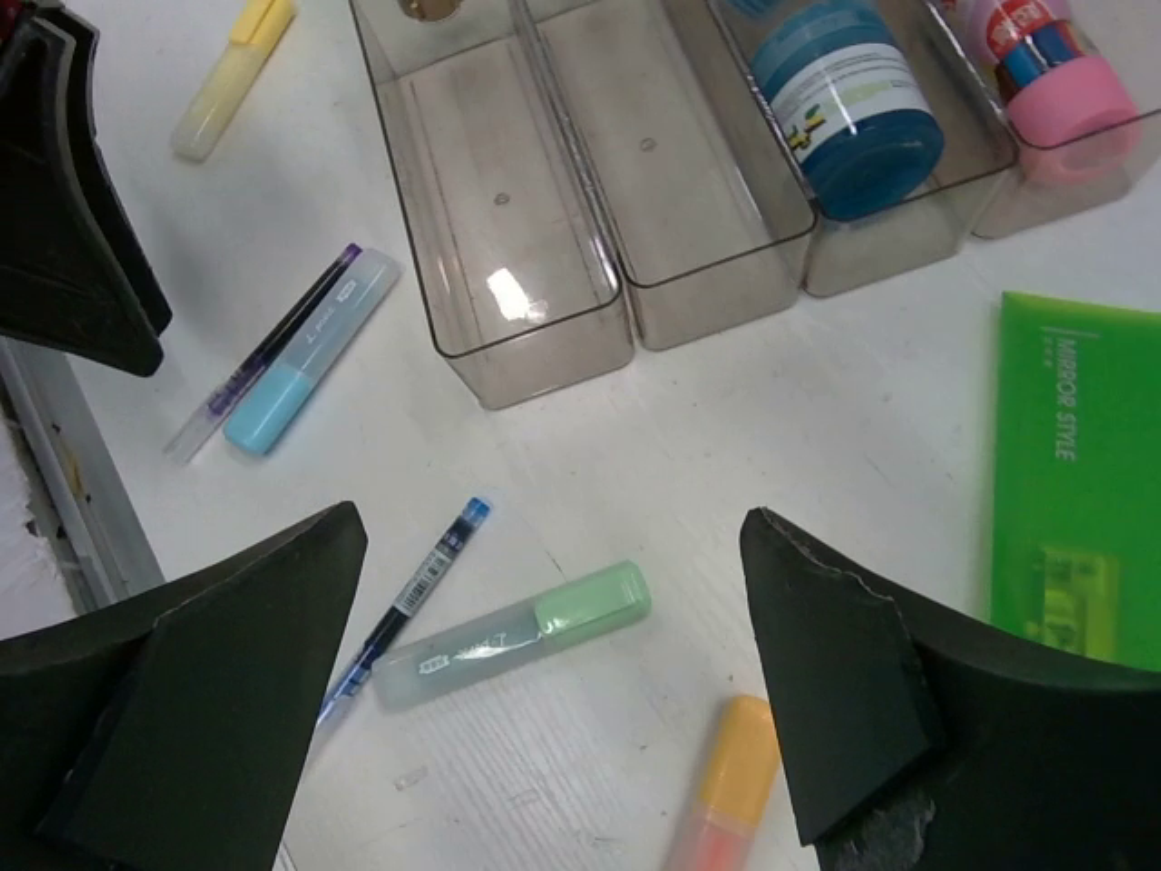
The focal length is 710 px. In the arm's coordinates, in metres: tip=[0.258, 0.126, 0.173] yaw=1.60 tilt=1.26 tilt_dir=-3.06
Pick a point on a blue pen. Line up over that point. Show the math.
Blue pen: pixel (409, 588)
Going straight down, the gripper lands at: (616, 616)
Offset right in the picture ≈ -0.090 m
Offset up in the picture ≈ 0.014 m
Picture right, in the arm's axes = (cos(yaw), sin(yaw)) = (cos(1.60), sin(1.60)) = (-0.029, 1.000)
Picture up, in the arm's axes = (-sin(yaw), cos(yaw)) = (-1.000, -0.029)
Move = offset right × picture right + offset up × picture up = -0.090 × (-0.029, 1.000) + 0.014 × (-1.000, -0.029) = (-0.011, -0.090) m
Target = tip + move = (0.258, 0.126) + (-0.011, -0.090) = (0.247, 0.036) m
Length of the move = √((-0.011)² + (-0.090)²) = 0.091 m
Lined up to begin with (within 0.02 m)? 0.091 ≥ 0.02, so no
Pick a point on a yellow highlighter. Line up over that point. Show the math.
Yellow highlighter: pixel (225, 80)
Going straight down, the gripper lands at: (616, 616)
Offset right in the picture ≈ -0.230 m
Offset up in the picture ≈ 0.311 m
Picture right, in the arm's axes = (cos(yaw), sin(yaw)) = (cos(1.60), sin(1.60)) = (-0.029, 1.000)
Picture up, in the arm's axes = (-sin(yaw), cos(yaw)) = (-1.000, -0.029)
Move = offset right × picture right + offset up × picture up = -0.230 × (-0.029, 1.000) + 0.311 × (-1.000, -0.029) = (-0.304, -0.239) m
Target = tip + move = (0.258, 0.126) + (-0.304, -0.239) = (-0.046, -0.113) m
Length of the move = √((-0.304)² + (-0.239)²) = 0.387 m
Lined up to begin with (within 0.02 m)? 0.387 ≥ 0.02, so no
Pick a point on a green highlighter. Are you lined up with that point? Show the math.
Green highlighter: pixel (516, 637)
Going straight down, the gripper lands at: (616, 616)
Offset right in the picture ≈ -0.040 m
Offset up in the picture ≈ -0.008 m
Picture right, in the arm's axes = (cos(yaw), sin(yaw)) = (cos(1.60), sin(1.60)) = (-0.029, 1.000)
Picture up, in the arm's axes = (-sin(yaw), cos(yaw)) = (-1.000, -0.029)
Move = offset right × picture right + offset up × picture up = -0.040 × (-0.029, 1.000) + (-0.008) × (-1.000, -0.029) = (0.009, -0.040) m
Target = tip + move = (0.258, 0.126) + (0.009, -0.040) = (0.267, 0.086) m
Length of the move = √(0.009² + (-0.040)²) = 0.041 m
Lined up (within 0.02 m)? 0.041 ≥ 0.02, so no
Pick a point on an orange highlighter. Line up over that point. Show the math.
Orange highlighter: pixel (726, 799)
Going straight down, the gripper lands at: (616, 616)
Offset right in the picture ≈ 0.039 m
Offset up in the picture ≈ -0.065 m
Picture right, in the arm's axes = (cos(yaw), sin(yaw)) = (cos(1.60), sin(1.60)) = (-0.029, 1.000)
Picture up, in the arm's axes = (-sin(yaw), cos(yaw)) = (-1.000, -0.029)
Move = offset right × picture right + offset up × picture up = 0.039 × (-0.029, 1.000) + (-0.065) × (-1.000, -0.029) = (0.064, 0.041) m
Target = tip + move = (0.258, 0.126) + (0.064, 0.041) = (0.322, 0.167) m
Length of the move = √(0.064² + 0.041²) = 0.076 m
Lined up to begin with (within 0.02 m)? 0.076 ≥ 0.02, so no
